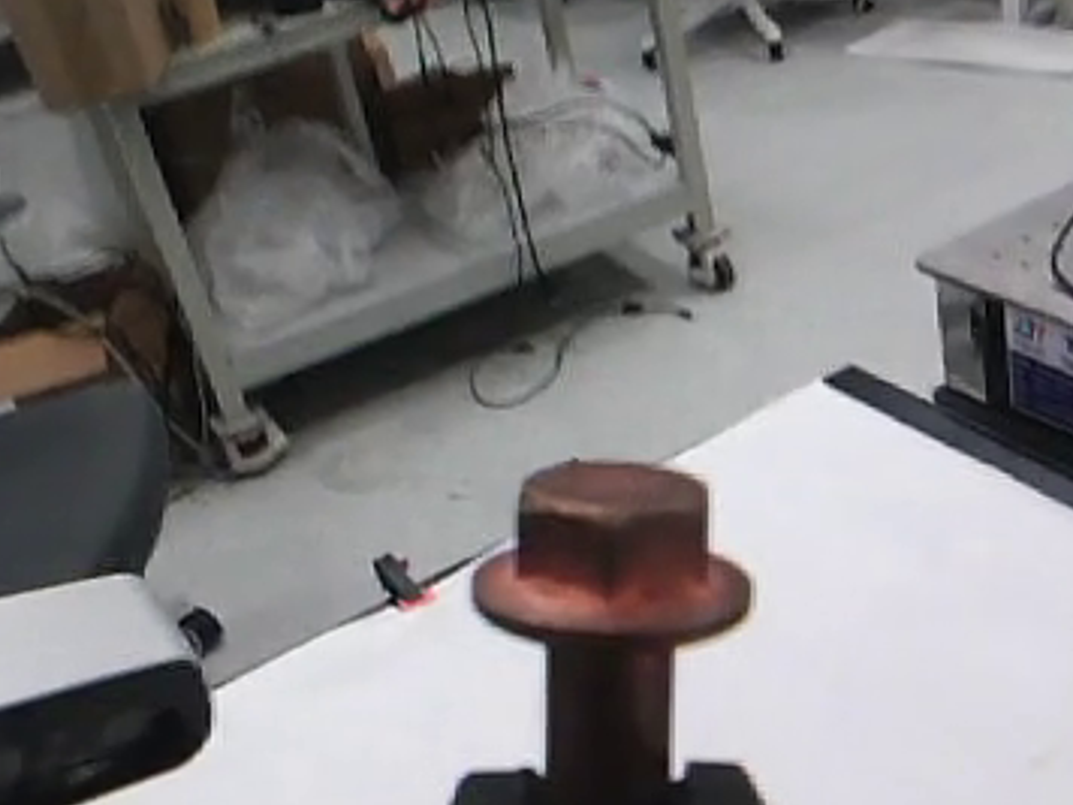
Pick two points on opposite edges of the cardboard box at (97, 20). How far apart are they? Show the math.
Actual size ≈ 21.5 cm
Endpoints: (16, 41), (165, 4)
Size in the image = √((165 − 16)² + (41 − 4)²) = 154 px
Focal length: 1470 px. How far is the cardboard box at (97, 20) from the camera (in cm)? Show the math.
Distance = focal length × actual size / size in the image = 1470 × 21.5 / 154 = 205.2 cm
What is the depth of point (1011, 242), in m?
0.892
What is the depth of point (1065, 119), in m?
2.813
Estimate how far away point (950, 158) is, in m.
2.775
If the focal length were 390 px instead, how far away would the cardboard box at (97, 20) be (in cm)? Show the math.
Distance = focal length × actual size / size in the image = 390 × 21.5 / 154 = 54.4 cm
